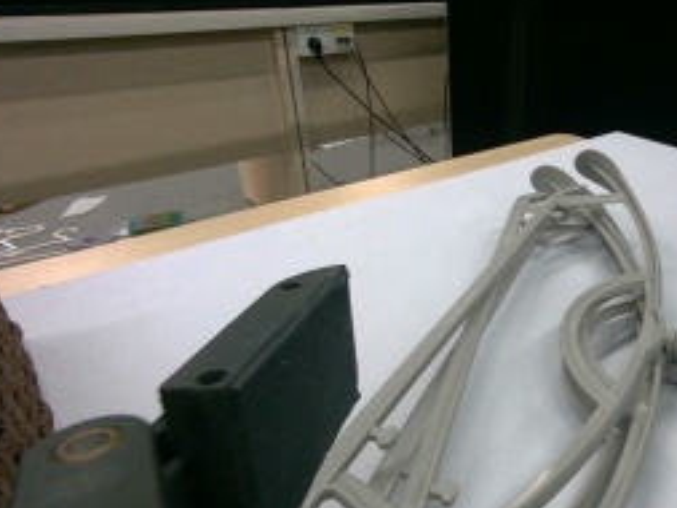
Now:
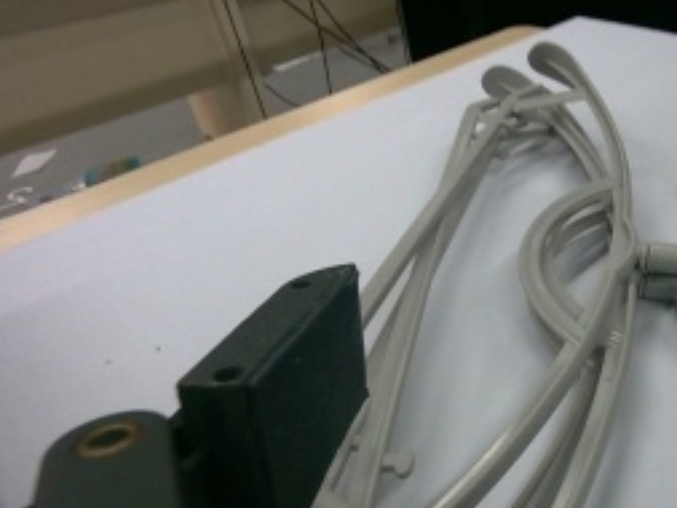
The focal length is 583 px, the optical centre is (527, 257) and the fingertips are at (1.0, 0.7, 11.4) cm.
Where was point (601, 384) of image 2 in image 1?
[627, 447]
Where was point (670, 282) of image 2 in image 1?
out of view
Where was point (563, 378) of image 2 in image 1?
[595, 434]
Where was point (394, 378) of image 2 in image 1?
[443, 421]
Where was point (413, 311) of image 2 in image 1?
[462, 366]
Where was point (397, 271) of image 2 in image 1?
[448, 333]
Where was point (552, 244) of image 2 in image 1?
[588, 323]
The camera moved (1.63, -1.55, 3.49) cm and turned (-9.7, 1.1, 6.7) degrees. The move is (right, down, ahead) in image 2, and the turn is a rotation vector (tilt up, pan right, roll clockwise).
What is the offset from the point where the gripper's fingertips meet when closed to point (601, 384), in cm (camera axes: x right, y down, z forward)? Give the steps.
In image 1: (627, 447)
Lens distortion: small
With the camera's turn undone = (627, 447) rotated by (9.7, -1.1, -6.7) degrees = (627, 331)
Disparity in y = 331 - 384 = -53 px
Pixels from centre = 331 - 257 = 74 px
Depth = (focal length * move down - pixels from centre * move ahead) / disparity = (583 * (-1.55) - 74 * 3.49) / (-53) = (-903.65 - 258.26) / (-53) = -1161.91 / (-53) = 21.9 cm
Right of the camera = (x - centre x) * depth / focal length = (601 - 527) * 21.9 / 583 = 2.8 cm
Down from the camera = (y - centre y) * depth / focal length = (384 - 257) * 21.9 / 583 = 4.8 cm
Offset = (right, down, depth) - fingertips = (2.8, 4.8, 21.9) - (1.0, 0.7, 11.4) = (1.8, 4.1, 10.5) cm
Between the fingers? no
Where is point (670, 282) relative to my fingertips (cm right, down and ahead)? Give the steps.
In image 1: out of view, so can't triangulate
Estimated depth: about 27.5 cm
Right of the camera = (x - centre x) * depth / focal length = (670 - 527) * 27.5 / 583 = 6.7 cm
Down from the camera = (y - centre y) * depth / focal length = (282 - 257) * 27.5 / 583 = 1.2 cm
Offset = (right, down, depth) - fingertips = (6.7, 1.2, 27.5) - (1.0, 0.7, 11.4) = (5.7, 0.5, 16.1) cm
Between the fingers? no
